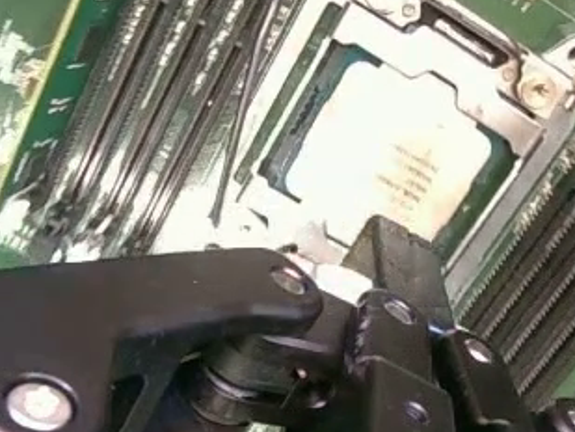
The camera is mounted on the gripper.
Tell me the distance from the viewpoint to the spot at pixel column 80, row 349.
a. 6 inches b. 13 inches c. 3 inches
Answer: c
Relative to the camera, is the spot at pixel column 434, row 391 farther off than the cpu at column 373, row 159?
a. No b. Yes
Answer: a
The spot at pixel column 246, row 390 or the spot at pixel column 568, row 125: which one is nearer the camera?
a. the spot at pixel column 246, row 390 b. the spot at pixel column 568, row 125
Answer: a
Let me know the depth of the spot at pixel column 198, row 38.
a. 2 inches b. 14 inches c. 4 inches d. 8 inches
Answer: d
Length of the straight line joining the spot at pixel column 434, row 391 and the cpu at column 373, row 159?
a. 2 inches b. 4 inches c. 7 inches
Answer: b
Tell me how far into the scene the spot at pixel column 339, row 185 sits, measured from the camera.
a. 1 inch b. 4 inches c. 2 inches d. 8 inches
Answer: d
Find the distance between the spot at pixel column 246, row 390 and the spot at pixel column 339, row 185.
a. 8 inches b. 5 inches c. 4 inches
Answer: c
